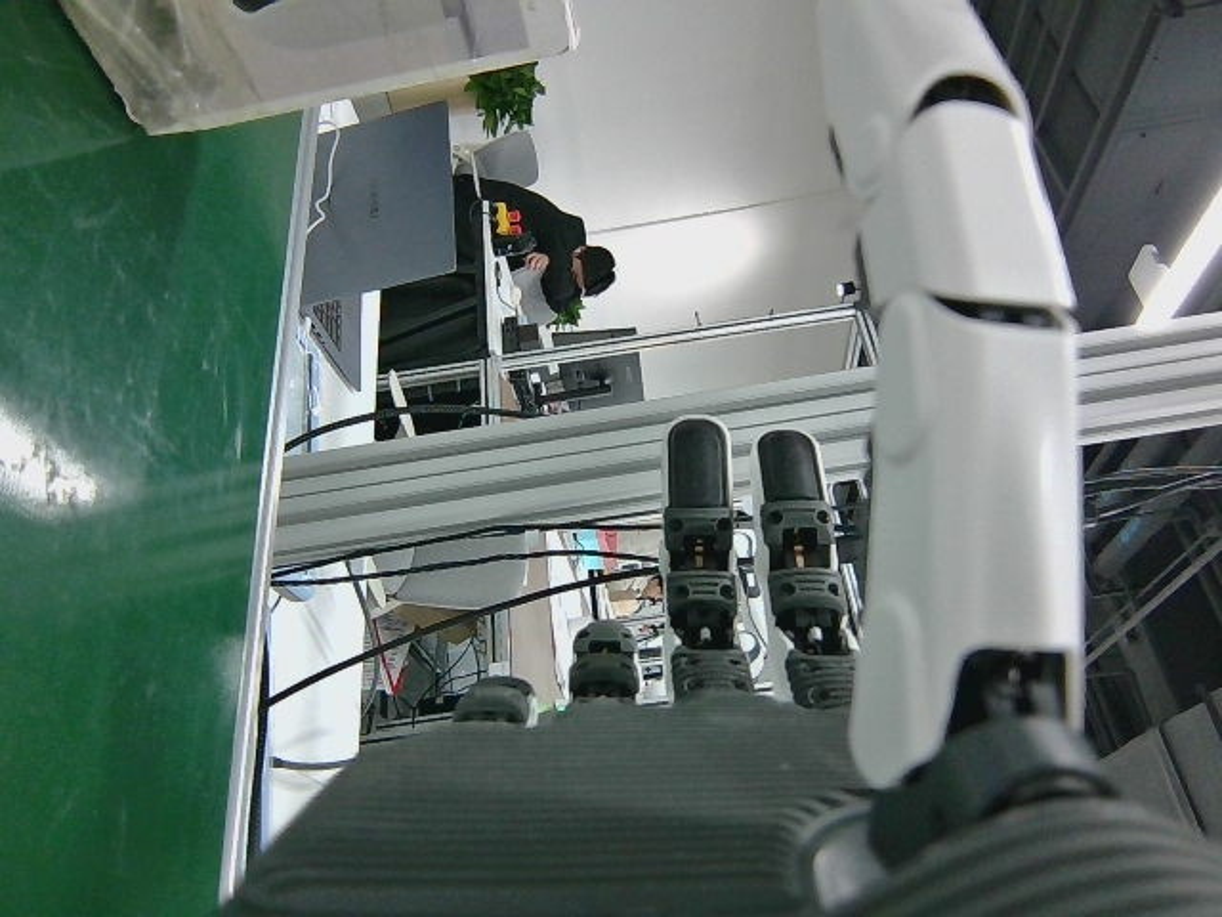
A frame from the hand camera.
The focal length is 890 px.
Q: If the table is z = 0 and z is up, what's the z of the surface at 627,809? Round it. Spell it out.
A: Fourteen centimetres
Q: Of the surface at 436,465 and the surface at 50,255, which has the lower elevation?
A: The surface at 50,255
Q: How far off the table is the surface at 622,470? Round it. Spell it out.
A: Fifteen centimetres
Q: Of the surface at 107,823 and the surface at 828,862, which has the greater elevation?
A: The surface at 828,862
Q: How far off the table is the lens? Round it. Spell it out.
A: Fifteen centimetres
